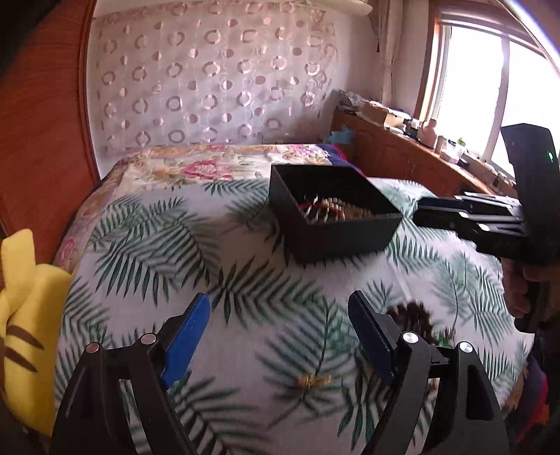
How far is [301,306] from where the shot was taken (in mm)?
187

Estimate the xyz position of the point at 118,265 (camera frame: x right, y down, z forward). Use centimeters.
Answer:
(-17.9, 3.0, 19.0)

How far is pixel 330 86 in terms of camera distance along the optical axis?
1.745m

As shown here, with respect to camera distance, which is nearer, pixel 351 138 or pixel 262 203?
pixel 262 203

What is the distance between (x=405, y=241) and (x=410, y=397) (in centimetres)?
27.6

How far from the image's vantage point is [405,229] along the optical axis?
0.296m

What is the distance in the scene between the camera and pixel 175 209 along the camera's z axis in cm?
27.4

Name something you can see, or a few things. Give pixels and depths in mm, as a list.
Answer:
- bed (245, 350): 150 mm

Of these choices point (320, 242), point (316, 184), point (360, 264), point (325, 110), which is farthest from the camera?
point (325, 110)

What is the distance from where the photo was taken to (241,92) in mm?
1603

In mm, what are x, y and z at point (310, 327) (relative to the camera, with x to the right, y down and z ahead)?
(27, 76, 172)

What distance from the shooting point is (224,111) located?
5.505ft

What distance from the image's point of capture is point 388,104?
1.638 meters

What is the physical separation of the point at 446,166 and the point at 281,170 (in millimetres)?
1332

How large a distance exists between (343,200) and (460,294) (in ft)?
0.734

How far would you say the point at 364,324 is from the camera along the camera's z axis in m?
0.090

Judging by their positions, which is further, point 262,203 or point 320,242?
point 262,203

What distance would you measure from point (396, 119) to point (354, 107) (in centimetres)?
50.4
